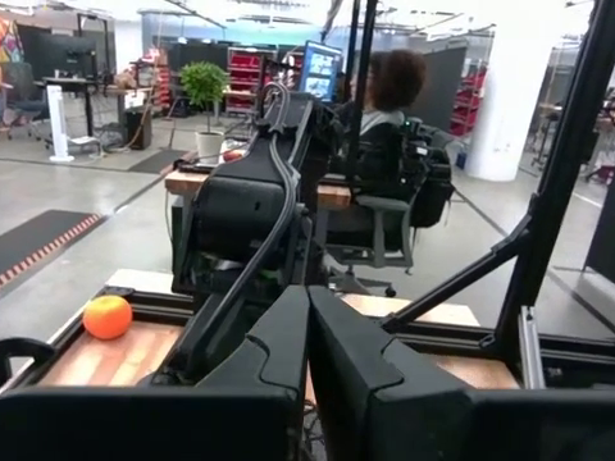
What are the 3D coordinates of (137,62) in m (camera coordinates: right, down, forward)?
(-2.128, -2.110, 5.041)

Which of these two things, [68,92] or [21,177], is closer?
[21,177]

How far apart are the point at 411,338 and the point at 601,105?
445mm

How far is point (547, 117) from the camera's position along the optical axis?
17.771 feet

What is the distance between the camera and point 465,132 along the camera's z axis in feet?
17.248

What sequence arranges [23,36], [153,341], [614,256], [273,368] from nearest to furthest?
[273,368]
[153,341]
[614,256]
[23,36]

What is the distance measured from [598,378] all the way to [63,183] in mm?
4552

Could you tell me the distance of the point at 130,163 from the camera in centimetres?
503.7

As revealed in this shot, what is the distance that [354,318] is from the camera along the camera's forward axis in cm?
8.3

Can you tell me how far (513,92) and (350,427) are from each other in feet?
18.040

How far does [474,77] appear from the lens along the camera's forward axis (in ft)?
16.494

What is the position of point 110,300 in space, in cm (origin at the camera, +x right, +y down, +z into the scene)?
(-33.4, 11.9, 67.7)

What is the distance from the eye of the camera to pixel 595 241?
3.187m

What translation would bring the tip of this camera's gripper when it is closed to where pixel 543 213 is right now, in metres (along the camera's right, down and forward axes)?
(0.347, -0.045, 0.530)

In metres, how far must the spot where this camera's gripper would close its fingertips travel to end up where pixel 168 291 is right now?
0.753

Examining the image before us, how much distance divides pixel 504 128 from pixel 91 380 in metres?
5.250

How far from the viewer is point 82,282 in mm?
2415

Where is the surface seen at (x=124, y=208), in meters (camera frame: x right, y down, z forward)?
(-1.656, -0.202, 3.641)

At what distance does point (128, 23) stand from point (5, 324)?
14.260 ft

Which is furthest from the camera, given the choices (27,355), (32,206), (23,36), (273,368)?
(23,36)

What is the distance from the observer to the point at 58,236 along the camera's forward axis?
2.968 metres

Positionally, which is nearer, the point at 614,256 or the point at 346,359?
the point at 346,359

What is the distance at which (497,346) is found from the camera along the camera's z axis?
727 mm

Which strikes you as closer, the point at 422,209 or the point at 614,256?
the point at 422,209

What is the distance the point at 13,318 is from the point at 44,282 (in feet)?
1.278

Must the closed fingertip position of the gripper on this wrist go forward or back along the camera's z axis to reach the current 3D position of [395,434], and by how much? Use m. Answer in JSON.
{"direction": "back", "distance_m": 0.057}

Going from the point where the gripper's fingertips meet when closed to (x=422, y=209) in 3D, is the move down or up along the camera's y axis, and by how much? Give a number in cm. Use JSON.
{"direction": "up", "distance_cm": 10.5}
